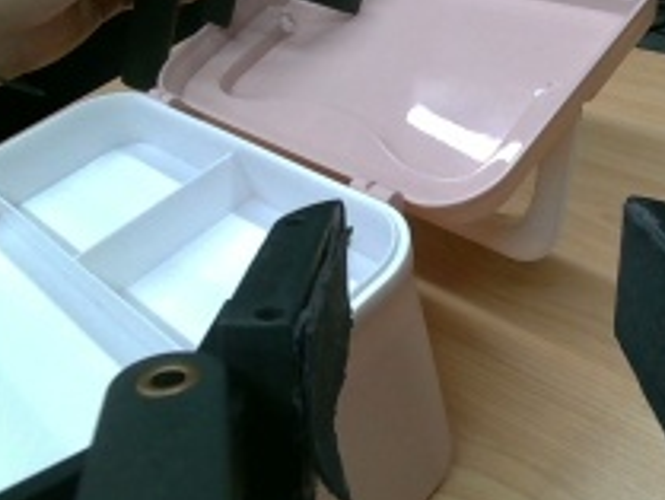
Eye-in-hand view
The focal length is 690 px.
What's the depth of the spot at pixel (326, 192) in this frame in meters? 0.256 m.
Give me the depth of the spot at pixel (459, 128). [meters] 0.297 m.
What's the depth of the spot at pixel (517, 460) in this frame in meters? 0.295 m.
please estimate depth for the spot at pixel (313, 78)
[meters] 0.355 m.
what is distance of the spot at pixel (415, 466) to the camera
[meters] 0.272 m.
